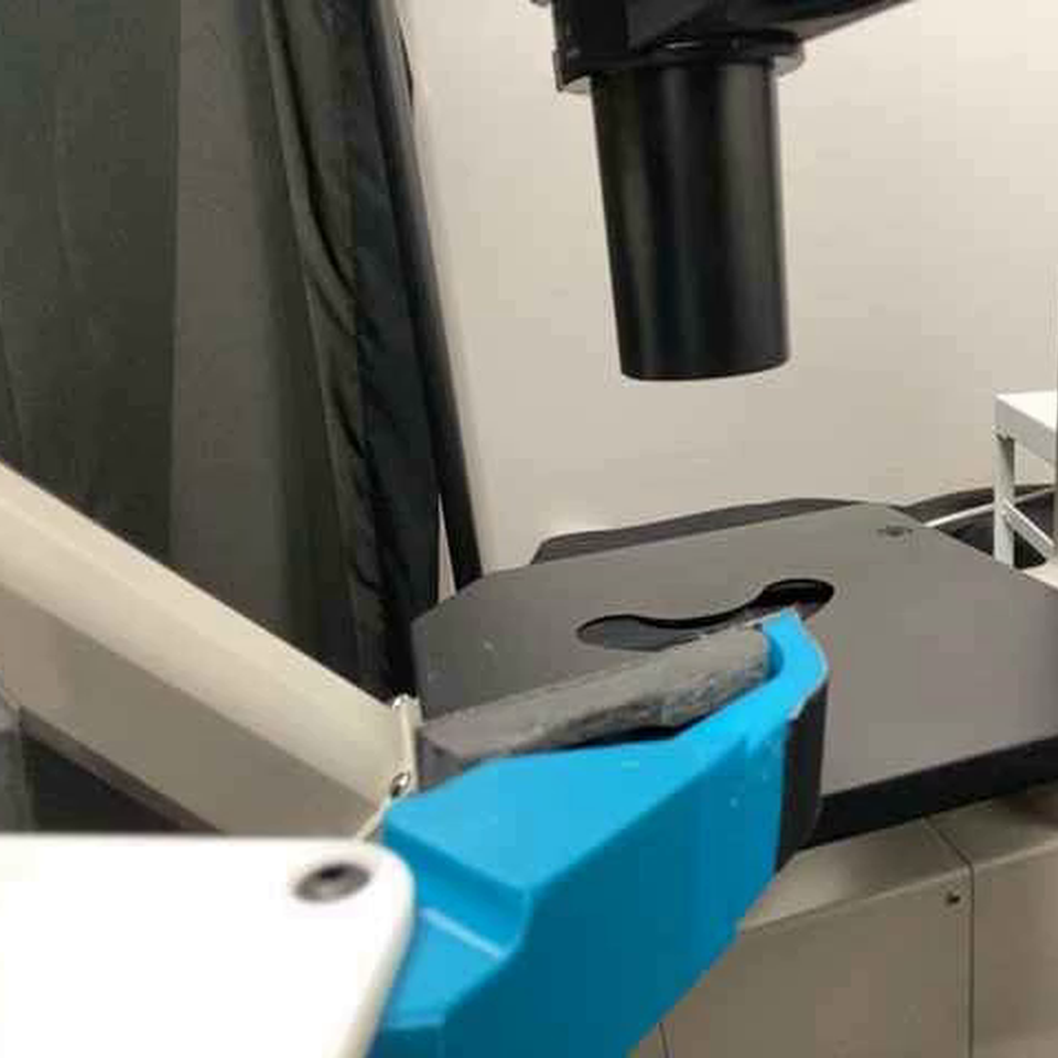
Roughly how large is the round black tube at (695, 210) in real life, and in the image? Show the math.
True size ≈ 6.8 cm
Opposite edges: (680, 63), (713, 376)
Size in the image = √((713 − 680)² + (376 − 63)²) = 315 px
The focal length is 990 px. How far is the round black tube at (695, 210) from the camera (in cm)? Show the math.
Depth = focal length × true size ÷ size in the image = 990 × 6.8 ÷ 315 = 21.4 cm
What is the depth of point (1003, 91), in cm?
83.6
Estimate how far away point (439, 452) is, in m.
0.888
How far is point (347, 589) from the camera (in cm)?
91.4
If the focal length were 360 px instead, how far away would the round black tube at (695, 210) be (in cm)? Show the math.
Depth = focal length × true size ÷ size in the image = 360 × 6.8 ÷ 315 = 7.8 cm
